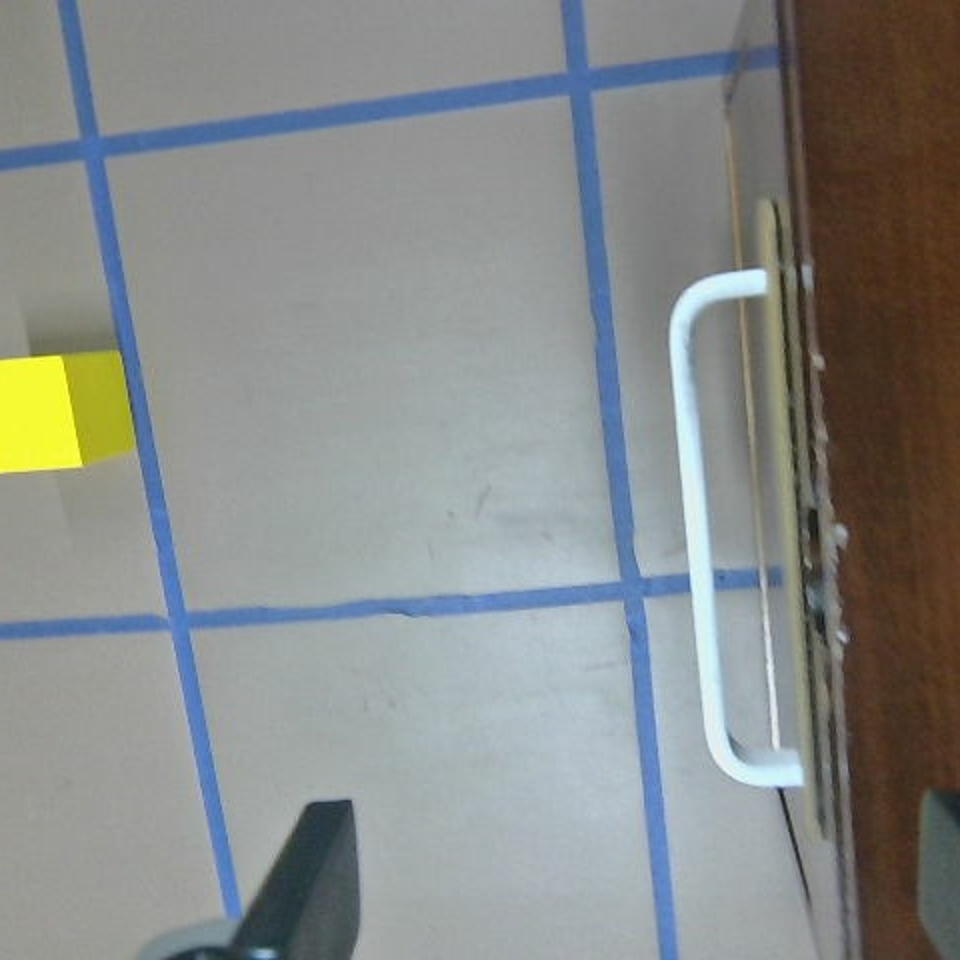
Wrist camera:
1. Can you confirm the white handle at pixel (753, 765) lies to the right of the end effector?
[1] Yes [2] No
1
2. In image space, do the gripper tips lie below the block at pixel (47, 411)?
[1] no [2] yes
2
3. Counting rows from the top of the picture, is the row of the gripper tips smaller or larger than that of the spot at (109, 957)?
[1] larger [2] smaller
2
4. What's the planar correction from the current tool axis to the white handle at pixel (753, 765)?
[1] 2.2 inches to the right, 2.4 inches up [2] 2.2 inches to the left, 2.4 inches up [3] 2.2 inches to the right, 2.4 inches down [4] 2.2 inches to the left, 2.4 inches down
3
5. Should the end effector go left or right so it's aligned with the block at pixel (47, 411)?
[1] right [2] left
2
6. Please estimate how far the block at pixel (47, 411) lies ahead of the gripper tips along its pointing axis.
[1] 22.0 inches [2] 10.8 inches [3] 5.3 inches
2
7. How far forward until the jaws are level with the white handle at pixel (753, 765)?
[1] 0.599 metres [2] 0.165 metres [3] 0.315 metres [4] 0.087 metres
2
